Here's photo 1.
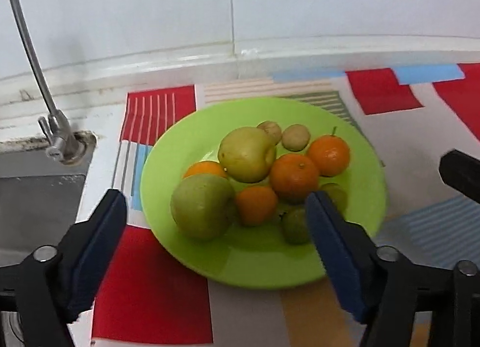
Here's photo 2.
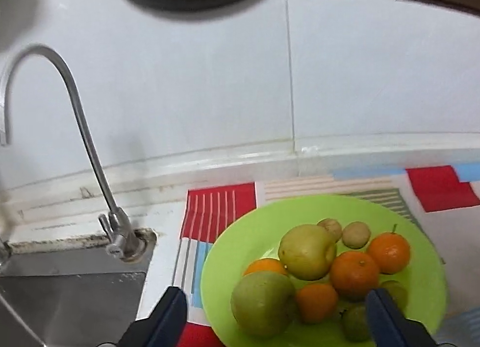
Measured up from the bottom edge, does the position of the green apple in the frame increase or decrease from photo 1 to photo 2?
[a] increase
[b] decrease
[b]

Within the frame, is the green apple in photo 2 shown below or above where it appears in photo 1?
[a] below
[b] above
[a]

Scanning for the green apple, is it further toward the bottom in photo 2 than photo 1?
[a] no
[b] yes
[b]

